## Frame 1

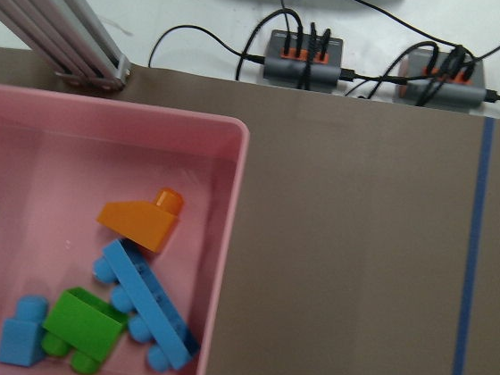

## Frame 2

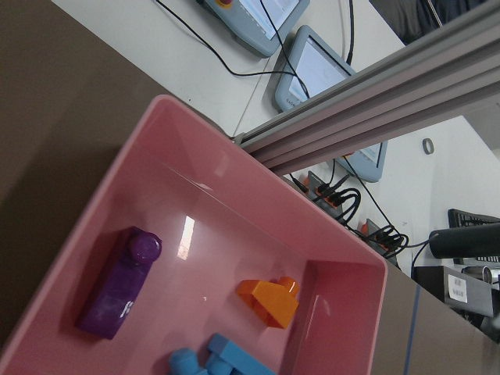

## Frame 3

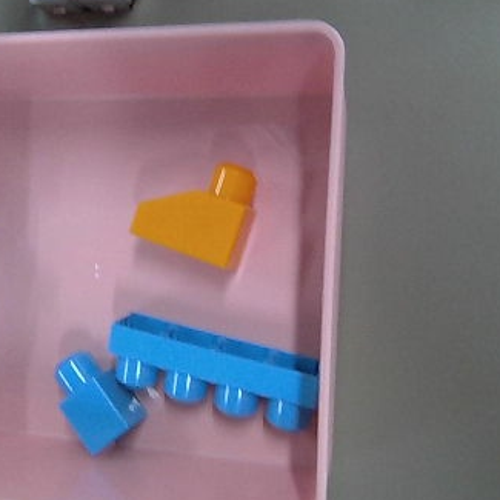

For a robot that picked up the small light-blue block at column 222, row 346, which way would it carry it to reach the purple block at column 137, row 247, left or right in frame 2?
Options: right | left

left

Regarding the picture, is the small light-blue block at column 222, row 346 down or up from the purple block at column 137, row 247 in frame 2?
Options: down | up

down

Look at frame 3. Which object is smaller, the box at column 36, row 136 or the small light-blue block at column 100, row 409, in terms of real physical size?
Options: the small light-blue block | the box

the small light-blue block

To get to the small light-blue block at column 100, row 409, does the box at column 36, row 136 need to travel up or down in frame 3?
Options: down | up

down

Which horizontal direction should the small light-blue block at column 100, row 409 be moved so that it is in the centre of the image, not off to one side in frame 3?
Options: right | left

right

